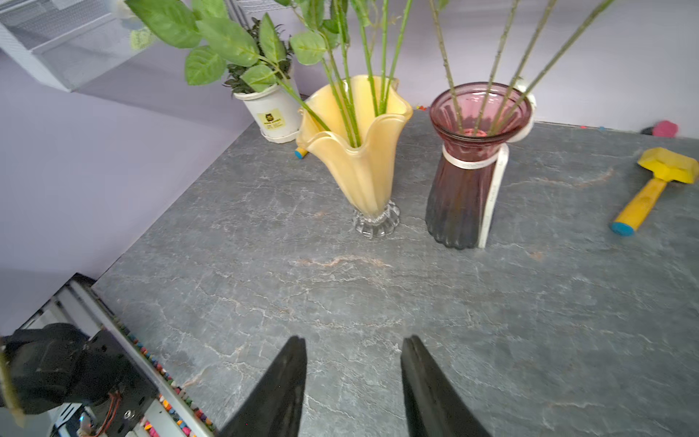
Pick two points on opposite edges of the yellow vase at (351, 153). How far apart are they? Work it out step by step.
True span ≈ 12.6 cm
Edge pixels: (300, 147), (394, 159)
Span in the image = sqrt((394 - 300)^2 + (159 - 147)^2) = 95 px
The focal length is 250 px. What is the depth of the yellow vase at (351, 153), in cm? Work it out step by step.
Distance = focal length * true span / span in the image = 250 * 12.6 / 95 = 33.2 cm
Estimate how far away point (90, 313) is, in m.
0.49
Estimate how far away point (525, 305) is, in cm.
34.0
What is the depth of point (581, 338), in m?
0.31
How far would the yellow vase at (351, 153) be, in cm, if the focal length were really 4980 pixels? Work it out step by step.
Distance = focal length * true span / span in the image = 4980 * 12.6 / 95 = 660.5 cm
